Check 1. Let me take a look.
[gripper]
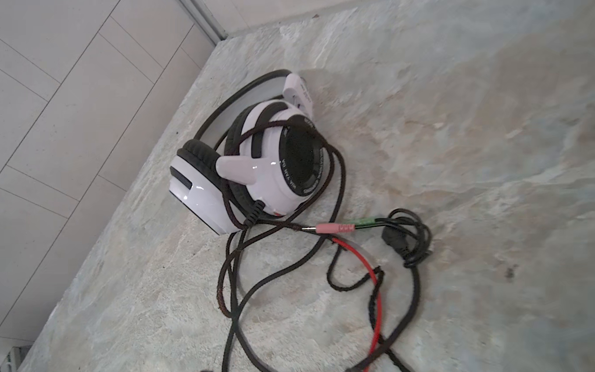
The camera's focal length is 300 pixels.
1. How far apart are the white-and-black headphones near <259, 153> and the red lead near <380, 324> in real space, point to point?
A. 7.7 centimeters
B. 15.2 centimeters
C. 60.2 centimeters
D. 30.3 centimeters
B
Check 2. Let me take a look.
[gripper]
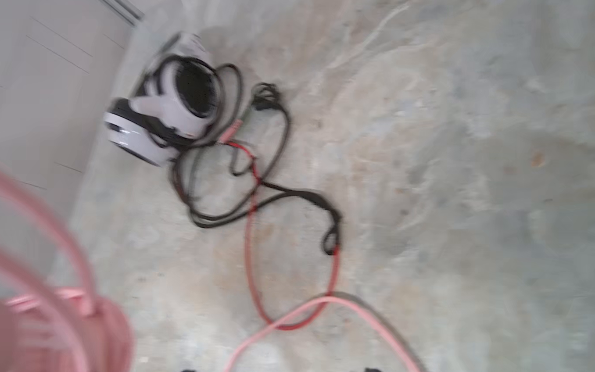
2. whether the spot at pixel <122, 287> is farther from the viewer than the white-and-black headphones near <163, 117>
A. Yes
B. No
A
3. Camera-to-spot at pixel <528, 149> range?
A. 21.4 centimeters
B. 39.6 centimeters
A
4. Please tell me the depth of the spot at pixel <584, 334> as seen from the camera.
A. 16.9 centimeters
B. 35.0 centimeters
A
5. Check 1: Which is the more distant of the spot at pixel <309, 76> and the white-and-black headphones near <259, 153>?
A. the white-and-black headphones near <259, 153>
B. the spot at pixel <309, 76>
B
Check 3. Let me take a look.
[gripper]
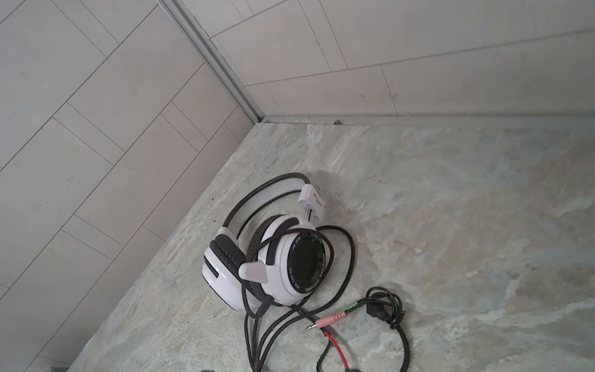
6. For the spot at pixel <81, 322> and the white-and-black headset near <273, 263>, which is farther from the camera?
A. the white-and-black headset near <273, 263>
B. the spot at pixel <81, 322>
B
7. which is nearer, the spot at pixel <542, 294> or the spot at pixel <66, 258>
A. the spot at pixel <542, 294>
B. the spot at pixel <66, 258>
A
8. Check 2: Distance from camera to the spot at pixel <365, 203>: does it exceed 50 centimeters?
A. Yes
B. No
B
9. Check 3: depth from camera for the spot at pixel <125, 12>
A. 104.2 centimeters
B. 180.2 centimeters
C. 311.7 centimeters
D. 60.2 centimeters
D
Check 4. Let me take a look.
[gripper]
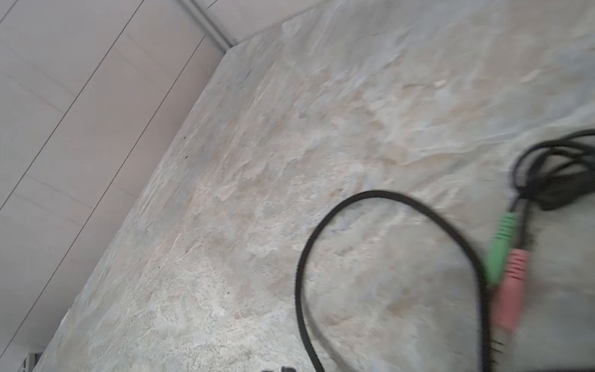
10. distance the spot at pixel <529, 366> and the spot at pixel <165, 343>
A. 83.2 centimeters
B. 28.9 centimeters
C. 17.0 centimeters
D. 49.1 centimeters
B
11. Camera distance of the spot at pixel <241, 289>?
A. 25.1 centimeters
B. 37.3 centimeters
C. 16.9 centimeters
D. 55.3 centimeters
A
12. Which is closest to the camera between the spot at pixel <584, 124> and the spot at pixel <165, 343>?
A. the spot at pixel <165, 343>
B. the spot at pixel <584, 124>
B
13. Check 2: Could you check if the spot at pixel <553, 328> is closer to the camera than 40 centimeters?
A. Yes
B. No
A
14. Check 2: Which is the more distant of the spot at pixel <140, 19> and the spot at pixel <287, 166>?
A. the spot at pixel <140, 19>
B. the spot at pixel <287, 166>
A
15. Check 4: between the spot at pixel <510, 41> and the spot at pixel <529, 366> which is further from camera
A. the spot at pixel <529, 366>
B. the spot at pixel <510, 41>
B
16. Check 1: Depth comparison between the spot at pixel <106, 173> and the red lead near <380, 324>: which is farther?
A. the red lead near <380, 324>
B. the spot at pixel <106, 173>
B
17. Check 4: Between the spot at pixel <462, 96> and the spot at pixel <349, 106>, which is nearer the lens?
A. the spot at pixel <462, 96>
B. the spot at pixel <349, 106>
A
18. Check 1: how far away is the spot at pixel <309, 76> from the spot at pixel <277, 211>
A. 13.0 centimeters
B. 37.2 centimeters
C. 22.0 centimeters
C
